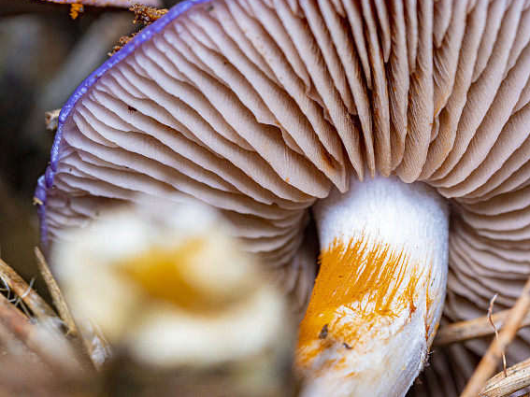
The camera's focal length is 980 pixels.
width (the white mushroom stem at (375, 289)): 0.5 inches
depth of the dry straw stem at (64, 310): 3.3 inches
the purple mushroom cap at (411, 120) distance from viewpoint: 3.3 inches
